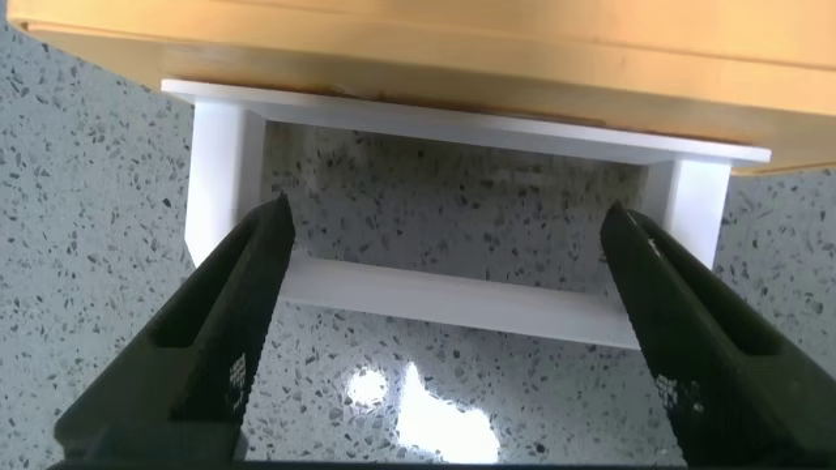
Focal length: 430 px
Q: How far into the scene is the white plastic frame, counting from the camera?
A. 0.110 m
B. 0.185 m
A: A. 0.110 m
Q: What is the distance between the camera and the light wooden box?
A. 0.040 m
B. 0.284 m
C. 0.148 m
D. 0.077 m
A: D. 0.077 m
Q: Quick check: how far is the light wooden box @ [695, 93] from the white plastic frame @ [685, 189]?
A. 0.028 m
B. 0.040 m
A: B. 0.040 m
